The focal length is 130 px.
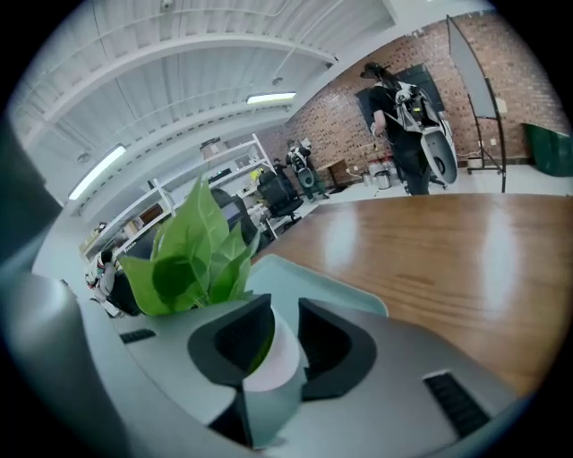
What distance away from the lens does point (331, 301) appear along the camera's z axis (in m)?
0.191

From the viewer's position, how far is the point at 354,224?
348mm

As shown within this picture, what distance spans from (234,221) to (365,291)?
1.126 metres

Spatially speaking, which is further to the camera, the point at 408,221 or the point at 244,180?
the point at 244,180

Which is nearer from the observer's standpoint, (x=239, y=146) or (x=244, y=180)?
(x=239, y=146)

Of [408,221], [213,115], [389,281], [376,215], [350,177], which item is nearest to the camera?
[389,281]

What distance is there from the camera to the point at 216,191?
1052mm

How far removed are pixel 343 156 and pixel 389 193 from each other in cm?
166.8

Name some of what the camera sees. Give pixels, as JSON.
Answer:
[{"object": "white pot", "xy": [274, 359]}, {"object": "leaf", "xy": [192, 255]}]

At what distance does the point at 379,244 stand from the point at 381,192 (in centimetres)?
242.4

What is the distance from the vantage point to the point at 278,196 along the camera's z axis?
2461 millimetres

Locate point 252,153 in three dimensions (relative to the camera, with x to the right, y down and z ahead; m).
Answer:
(-0.696, -1.530, 2.603)

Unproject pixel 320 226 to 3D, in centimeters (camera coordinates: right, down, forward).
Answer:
(11.5, 0.3, 43.6)

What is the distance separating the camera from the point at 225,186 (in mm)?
2626

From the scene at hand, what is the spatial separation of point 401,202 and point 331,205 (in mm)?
280

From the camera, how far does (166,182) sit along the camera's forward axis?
1667mm

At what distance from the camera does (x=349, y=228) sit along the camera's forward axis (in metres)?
0.348

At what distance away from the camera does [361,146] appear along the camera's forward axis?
99.74 inches
